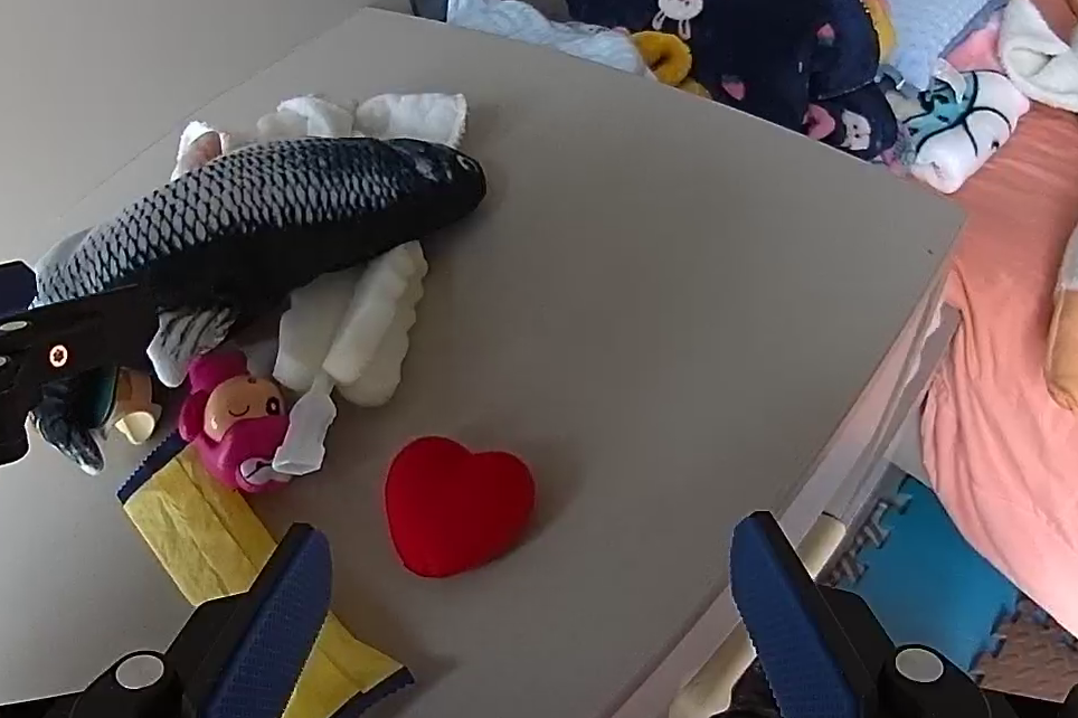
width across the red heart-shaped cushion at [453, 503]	4.6 centimetres
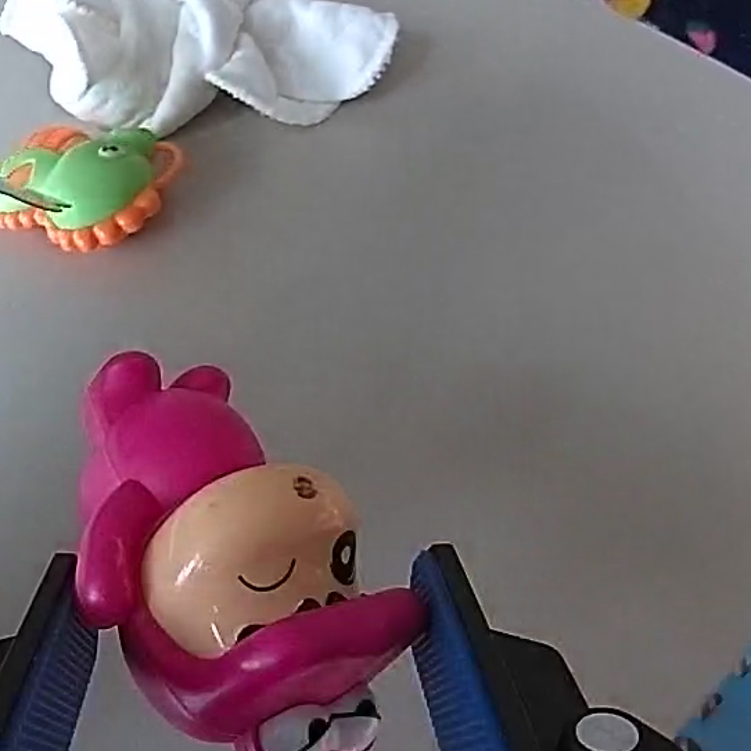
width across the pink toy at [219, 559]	3.7 centimetres
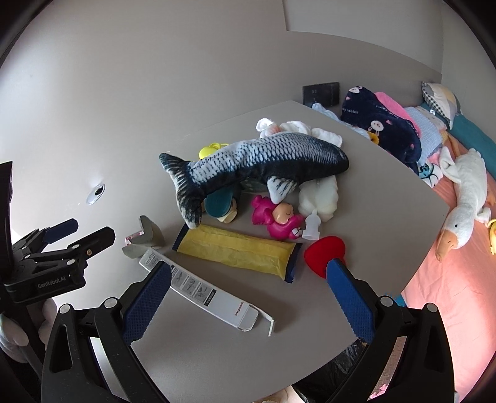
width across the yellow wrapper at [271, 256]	3.7 centimetres
